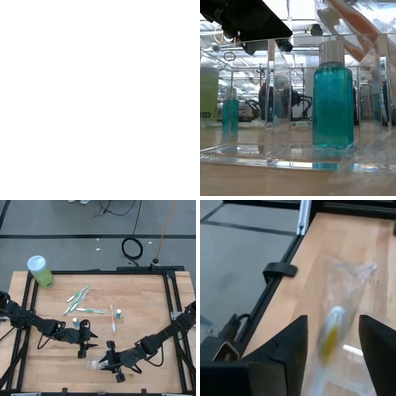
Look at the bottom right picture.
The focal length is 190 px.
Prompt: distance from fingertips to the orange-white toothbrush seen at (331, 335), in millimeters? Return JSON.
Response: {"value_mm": 170}

